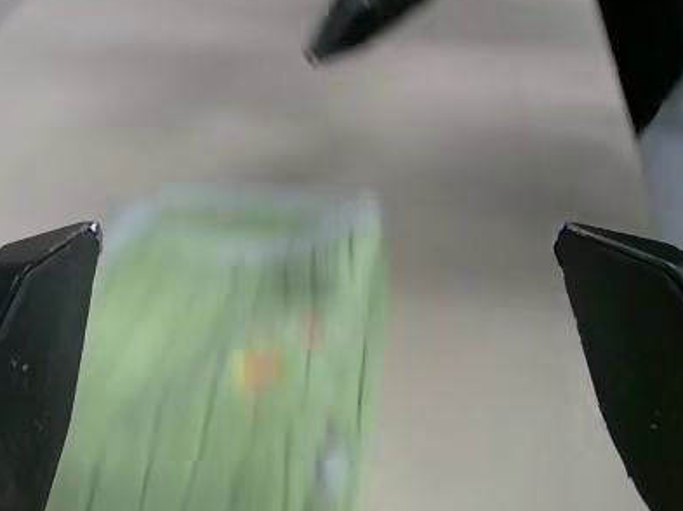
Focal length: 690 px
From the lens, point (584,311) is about 10.2 cm away.
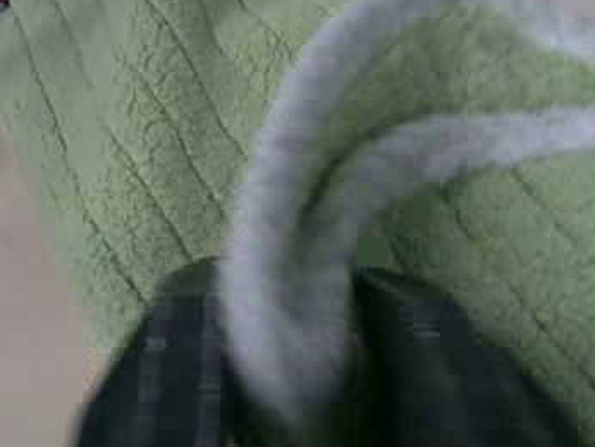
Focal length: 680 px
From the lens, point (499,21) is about 10.7 cm away.
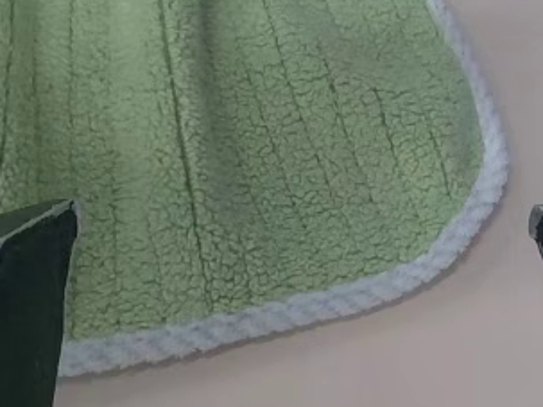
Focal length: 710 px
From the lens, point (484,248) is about 21.7 cm away.
